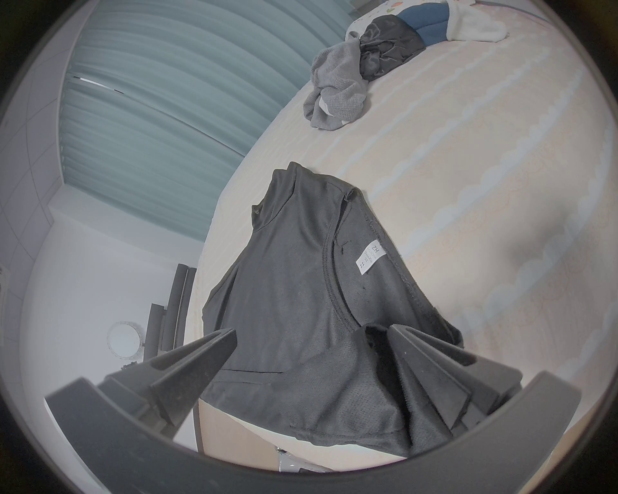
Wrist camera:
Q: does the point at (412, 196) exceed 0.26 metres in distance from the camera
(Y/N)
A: N
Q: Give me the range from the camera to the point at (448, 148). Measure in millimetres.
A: 122 millimetres
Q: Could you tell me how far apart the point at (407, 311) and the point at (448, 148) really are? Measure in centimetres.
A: 16.4 centimetres
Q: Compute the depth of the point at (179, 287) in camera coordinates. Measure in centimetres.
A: 187.5 centimetres
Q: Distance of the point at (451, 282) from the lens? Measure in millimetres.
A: 98 millimetres
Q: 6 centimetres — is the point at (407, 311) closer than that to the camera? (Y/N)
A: N
